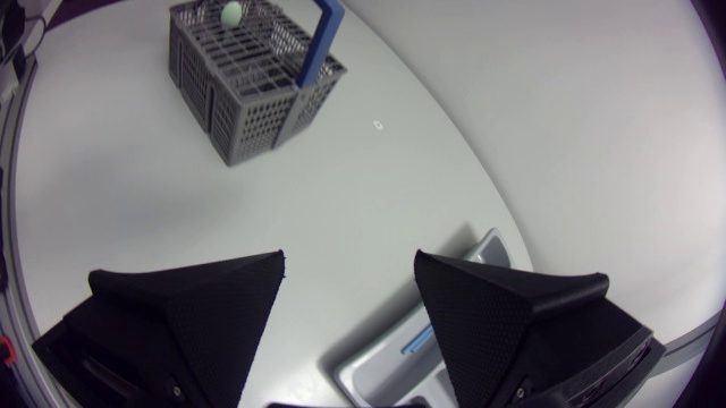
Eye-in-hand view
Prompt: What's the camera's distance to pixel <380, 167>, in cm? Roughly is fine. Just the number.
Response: 41

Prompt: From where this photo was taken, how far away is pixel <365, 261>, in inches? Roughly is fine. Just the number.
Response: 13

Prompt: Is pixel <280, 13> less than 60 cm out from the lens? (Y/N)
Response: Y

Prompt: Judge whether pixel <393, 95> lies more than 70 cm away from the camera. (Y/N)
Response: N

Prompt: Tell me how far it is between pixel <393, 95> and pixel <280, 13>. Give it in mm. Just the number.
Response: 308

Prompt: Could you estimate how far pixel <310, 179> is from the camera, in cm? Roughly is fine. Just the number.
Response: 34

